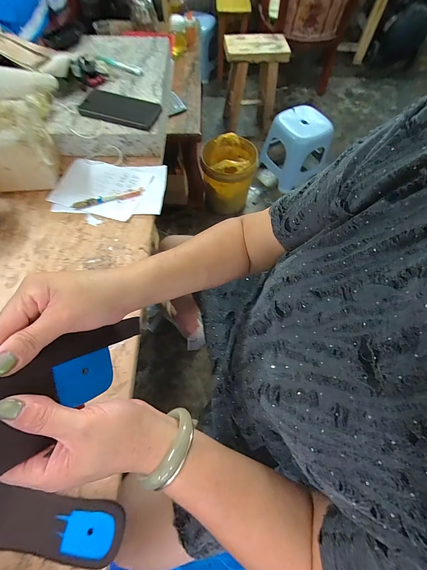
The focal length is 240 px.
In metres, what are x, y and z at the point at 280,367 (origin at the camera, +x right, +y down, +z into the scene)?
(0.078, 0.096, 0.282)

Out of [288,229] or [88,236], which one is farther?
[88,236]

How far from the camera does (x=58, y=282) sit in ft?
0.671

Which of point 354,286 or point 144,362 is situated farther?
point 144,362

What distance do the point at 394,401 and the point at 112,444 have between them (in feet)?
0.693

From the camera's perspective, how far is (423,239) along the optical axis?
0.176 meters

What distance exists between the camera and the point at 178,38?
44.29 inches

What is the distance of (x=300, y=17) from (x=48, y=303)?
2224 mm

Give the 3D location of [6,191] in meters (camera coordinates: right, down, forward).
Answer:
(-0.410, -0.186, 0.482)

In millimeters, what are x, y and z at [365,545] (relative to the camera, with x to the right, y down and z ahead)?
(118, 202, 188)

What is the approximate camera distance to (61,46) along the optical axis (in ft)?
2.058

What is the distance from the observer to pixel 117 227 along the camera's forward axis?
461mm

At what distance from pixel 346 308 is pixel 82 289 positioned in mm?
231

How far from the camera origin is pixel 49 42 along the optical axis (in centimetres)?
59.1

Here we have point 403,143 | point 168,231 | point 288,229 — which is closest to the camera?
point 403,143

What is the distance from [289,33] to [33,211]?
6.389 ft

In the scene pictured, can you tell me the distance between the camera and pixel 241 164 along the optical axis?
109.8 cm

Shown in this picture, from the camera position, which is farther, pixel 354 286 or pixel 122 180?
pixel 122 180

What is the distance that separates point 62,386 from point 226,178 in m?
1.105

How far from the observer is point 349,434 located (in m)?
0.184

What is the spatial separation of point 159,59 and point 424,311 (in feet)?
2.622

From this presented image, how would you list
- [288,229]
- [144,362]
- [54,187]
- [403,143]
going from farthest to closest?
1. [144,362]
2. [54,187]
3. [288,229]
4. [403,143]

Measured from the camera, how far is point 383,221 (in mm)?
197
